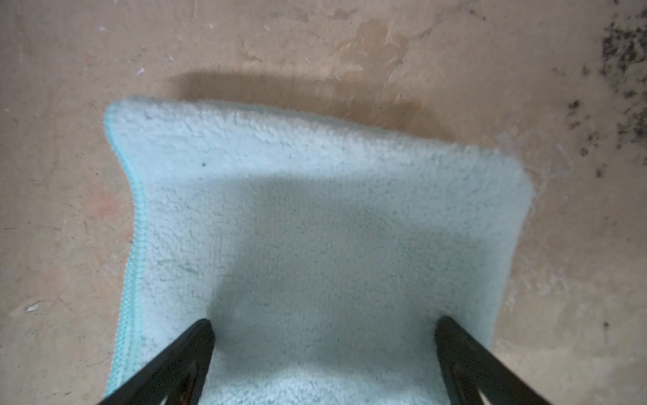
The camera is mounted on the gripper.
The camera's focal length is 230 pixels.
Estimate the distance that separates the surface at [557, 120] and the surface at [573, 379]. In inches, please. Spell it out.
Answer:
Five inches
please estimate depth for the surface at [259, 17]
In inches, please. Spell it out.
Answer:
Four inches
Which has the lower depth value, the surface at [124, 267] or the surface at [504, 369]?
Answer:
The surface at [504, 369]
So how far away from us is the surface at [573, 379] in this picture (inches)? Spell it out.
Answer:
Four inches
